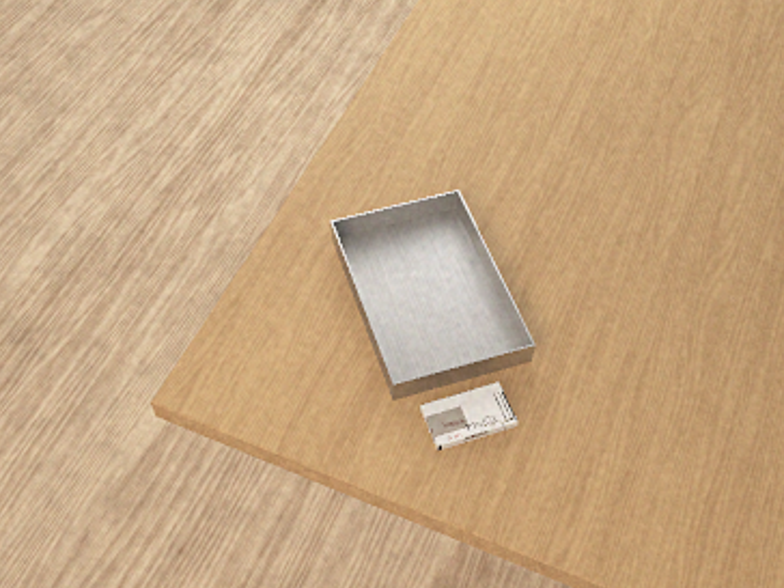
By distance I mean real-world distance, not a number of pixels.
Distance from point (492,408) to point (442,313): 0.120 meters
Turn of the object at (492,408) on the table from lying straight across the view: 19 degrees
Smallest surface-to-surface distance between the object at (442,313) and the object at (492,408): 0.016 meters
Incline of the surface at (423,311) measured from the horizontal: 0 degrees
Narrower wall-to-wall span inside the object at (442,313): 0.137 meters
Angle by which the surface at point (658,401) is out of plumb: 90 degrees
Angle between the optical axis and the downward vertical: 36 degrees
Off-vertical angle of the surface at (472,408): 90 degrees
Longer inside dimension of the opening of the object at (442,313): 0.202 meters
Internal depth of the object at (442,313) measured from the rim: 0.027 meters
